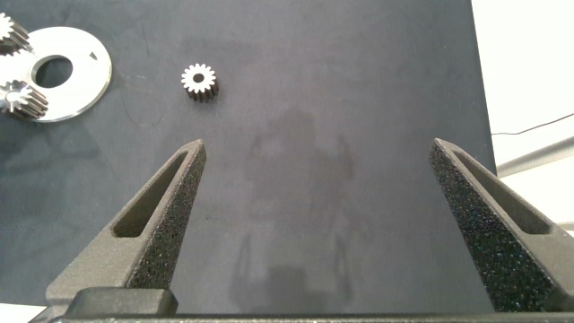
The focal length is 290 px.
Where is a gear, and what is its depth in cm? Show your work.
Pixel: (200, 80)
Edges: (194, 65), (206, 101)
Apparent span = √((206 - 194)² + (101 - 65)²) = 38 px
Actual span ≈ 4.7 cm
Distance = focal length × actual span / apparent span = 290 × 4.7 / 38 = 35.9 cm
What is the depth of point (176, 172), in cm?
10.4
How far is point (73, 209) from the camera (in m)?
0.336
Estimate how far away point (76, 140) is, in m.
0.360
